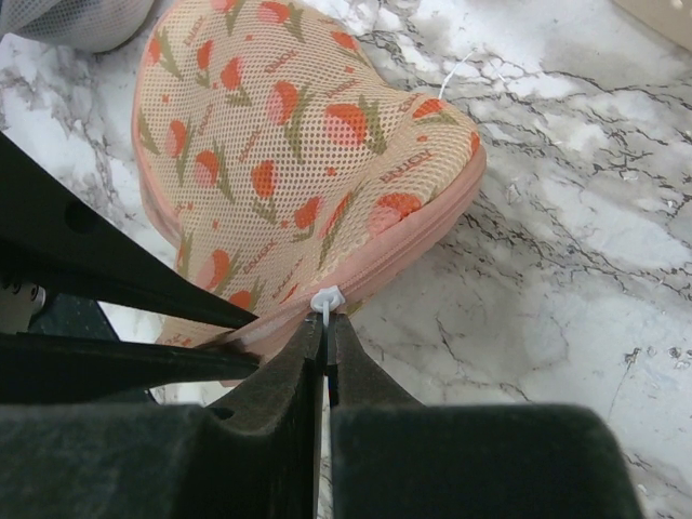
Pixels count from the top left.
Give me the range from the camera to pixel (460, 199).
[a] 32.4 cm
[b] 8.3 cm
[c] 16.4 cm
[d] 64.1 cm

[c] 16.4 cm

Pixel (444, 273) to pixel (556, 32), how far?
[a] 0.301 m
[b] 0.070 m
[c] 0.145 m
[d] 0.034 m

[c] 0.145 m

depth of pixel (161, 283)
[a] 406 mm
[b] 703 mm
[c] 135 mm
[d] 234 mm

[c] 135 mm

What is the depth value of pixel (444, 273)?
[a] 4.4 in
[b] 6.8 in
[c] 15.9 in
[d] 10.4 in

[d] 10.4 in

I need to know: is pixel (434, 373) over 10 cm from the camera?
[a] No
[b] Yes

[b] Yes

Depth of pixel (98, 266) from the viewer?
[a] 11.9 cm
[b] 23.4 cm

[a] 11.9 cm

